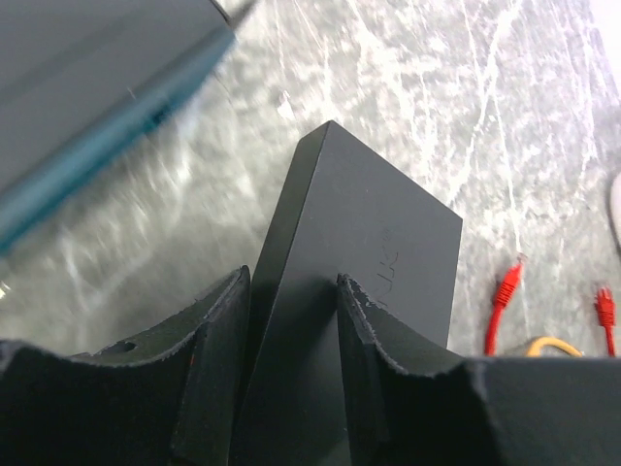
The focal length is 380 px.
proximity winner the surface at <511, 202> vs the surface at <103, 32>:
the surface at <103, 32>
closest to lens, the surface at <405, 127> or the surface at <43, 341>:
the surface at <43, 341>
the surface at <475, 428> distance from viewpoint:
3.3cm
